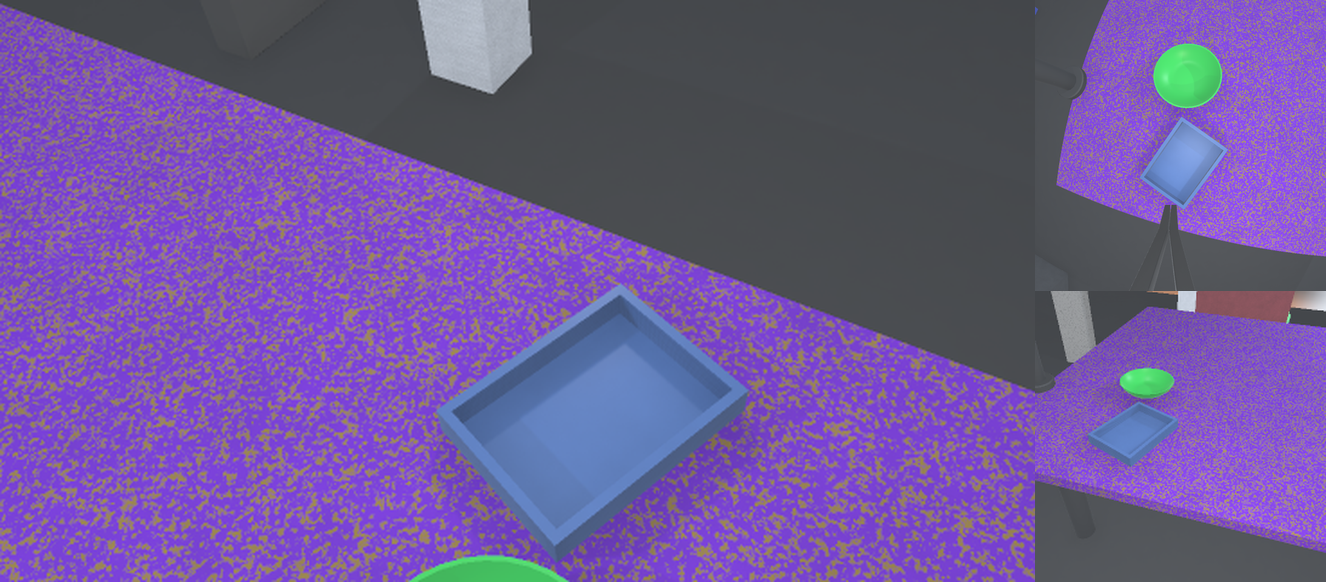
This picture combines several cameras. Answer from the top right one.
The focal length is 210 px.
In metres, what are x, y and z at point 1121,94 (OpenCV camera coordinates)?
(-0.141, -0.123, 0.488)

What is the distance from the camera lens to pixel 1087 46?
1269 millimetres

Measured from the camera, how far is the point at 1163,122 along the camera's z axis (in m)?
0.479

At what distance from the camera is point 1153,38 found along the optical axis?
476 millimetres

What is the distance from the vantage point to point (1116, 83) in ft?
1.603

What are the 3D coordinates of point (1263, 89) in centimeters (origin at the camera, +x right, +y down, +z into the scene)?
(19.0, -12.9, 45.2)

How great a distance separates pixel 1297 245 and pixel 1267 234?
0.100 meters

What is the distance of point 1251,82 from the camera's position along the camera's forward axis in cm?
45.5

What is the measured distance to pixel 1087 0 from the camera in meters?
1.266

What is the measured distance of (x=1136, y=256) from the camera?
1270mm

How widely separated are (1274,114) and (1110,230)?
1248mm

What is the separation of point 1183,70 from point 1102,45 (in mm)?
233

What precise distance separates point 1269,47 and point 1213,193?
37.7 centimetres

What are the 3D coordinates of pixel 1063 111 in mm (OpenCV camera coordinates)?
(-804, -231, 1298)

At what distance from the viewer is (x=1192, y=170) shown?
18.56 inches

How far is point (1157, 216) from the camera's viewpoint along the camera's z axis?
48.6 centimetres
